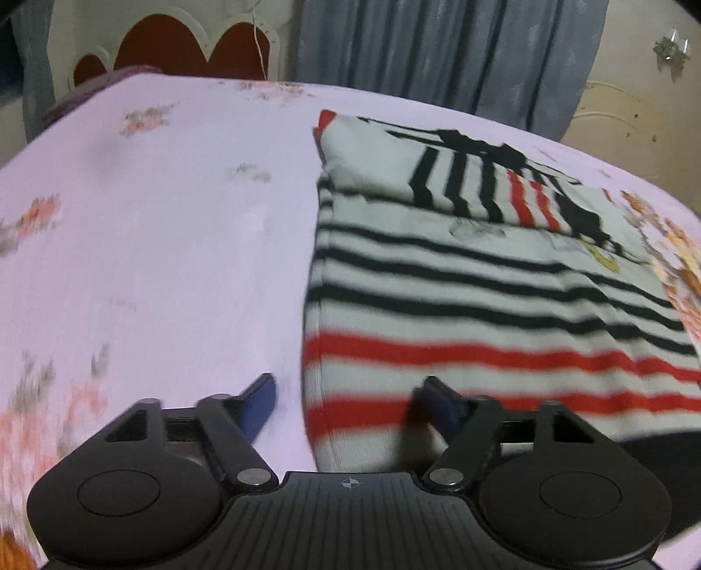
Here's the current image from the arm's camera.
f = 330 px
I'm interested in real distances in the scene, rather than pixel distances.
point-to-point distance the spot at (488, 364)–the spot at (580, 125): 2092 millimetres
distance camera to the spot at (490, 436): 77 millimetres
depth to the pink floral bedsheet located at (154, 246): 202 millimetres
